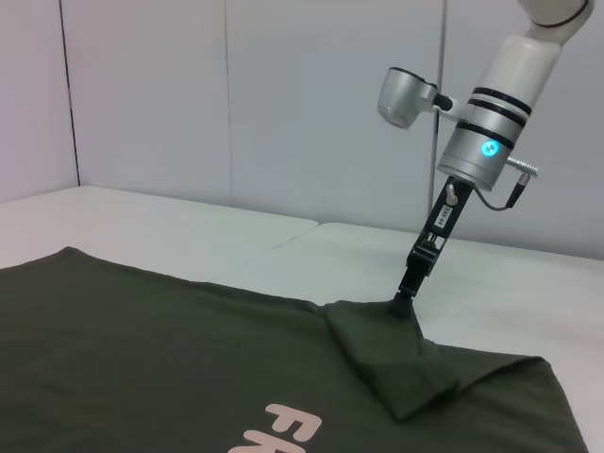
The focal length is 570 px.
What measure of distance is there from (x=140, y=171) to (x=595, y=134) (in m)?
0.75

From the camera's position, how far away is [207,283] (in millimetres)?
666

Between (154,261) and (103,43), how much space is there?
48.4cm

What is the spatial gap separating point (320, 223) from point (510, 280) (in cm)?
33.3

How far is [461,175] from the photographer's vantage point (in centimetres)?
49.6

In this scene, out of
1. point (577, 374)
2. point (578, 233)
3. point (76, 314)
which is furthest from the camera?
point (578, 233)

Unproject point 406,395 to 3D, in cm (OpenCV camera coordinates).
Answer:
(8.6, 12.9, 44.9)

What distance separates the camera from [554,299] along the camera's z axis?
2.093 feet

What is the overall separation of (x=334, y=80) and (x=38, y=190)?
1.968 ft

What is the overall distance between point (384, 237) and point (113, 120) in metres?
0.56

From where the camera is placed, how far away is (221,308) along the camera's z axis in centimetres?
60.5

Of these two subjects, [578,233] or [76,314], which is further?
[578,233]

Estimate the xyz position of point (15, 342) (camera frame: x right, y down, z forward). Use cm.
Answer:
(-26.0, 10.5, 54.0)

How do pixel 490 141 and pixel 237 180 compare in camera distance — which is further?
pixel 237 180

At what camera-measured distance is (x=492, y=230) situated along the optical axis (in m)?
0.81

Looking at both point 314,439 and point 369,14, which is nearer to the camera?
point 314,439

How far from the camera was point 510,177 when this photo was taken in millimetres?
781

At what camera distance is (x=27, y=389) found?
1.526 feet

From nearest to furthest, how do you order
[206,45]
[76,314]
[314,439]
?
[314,439] < [76,314] < [206,45]

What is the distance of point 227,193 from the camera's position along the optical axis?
100.3 centimetres

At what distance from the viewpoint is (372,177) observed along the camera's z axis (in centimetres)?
87.0

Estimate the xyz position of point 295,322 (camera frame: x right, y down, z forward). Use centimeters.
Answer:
(0.1, 9.2, 56.7)

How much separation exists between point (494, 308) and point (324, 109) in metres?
0.40
